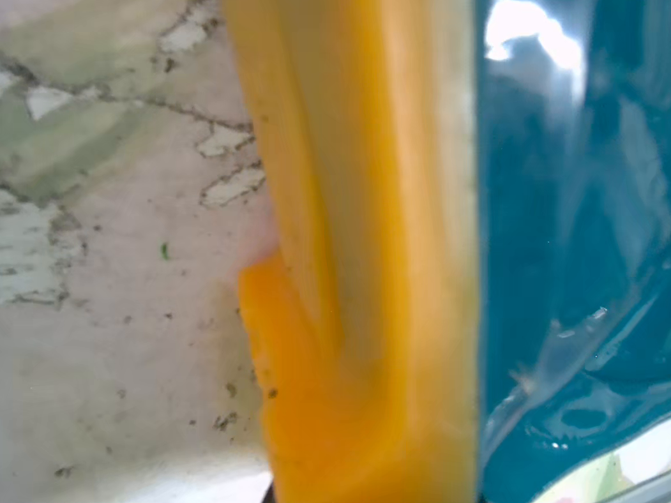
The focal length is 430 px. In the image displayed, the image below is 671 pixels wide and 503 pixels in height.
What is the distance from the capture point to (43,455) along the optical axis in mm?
103

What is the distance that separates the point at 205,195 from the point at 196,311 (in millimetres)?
26

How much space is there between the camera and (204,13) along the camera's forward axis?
8.9 centimetres

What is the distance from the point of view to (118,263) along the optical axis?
0.318ft

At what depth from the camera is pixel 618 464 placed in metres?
0.18

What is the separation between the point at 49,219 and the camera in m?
0.09

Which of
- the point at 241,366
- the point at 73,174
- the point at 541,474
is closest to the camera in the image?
the point at 73,174

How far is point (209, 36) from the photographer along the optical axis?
0.09 meters

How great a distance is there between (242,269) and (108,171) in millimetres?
34

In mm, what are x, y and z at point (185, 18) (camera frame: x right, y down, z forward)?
(-30, -44, 89)

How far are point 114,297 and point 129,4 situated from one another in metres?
0.06

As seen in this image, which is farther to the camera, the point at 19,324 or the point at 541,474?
the point at 541,474

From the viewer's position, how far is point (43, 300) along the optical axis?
9.5 centimetres

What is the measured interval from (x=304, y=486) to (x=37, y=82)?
3.24 inches

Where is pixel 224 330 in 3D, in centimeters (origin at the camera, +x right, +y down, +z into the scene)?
(-2.7, 1.8, 10.8)

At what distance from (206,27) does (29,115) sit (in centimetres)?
3.7

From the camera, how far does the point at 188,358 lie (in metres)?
0.11

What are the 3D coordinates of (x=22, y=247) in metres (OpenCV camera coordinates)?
(-0.061, -0.001, 0.091)

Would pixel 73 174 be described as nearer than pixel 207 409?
Yes

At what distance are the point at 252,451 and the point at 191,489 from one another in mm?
17

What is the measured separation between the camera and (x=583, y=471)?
0.18m

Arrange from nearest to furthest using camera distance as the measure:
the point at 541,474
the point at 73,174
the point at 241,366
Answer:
the point at 73,174 < the point at 241,366 < the point at 541,474
